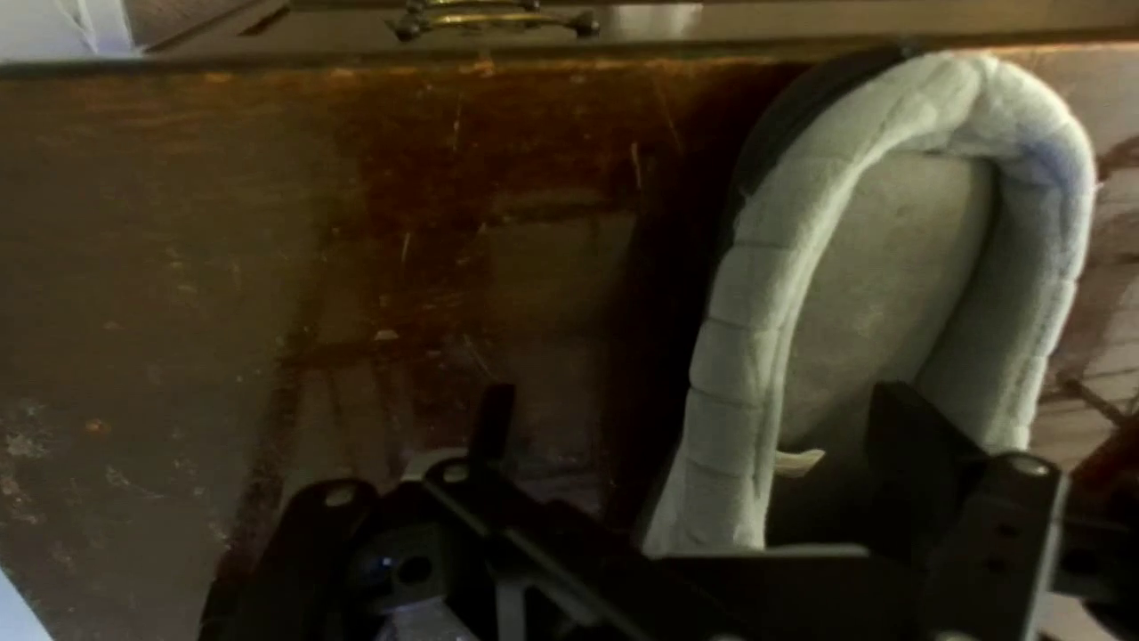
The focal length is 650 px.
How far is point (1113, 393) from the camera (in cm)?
26.1
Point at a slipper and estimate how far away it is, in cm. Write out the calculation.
Position in the image: (911, 197)
Endpoints: (714, 278), (1045, 361)
Size in pixels = √((1045 − 714)² + (361 − 278)²) = 341 px
Physical size ≈ 8.9 cm
Distance from the camera = focal length × physical size / size in pixels = 650 × 8.9 / 341 = 17.0 cm
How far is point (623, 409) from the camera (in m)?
0.22
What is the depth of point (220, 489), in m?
0.20
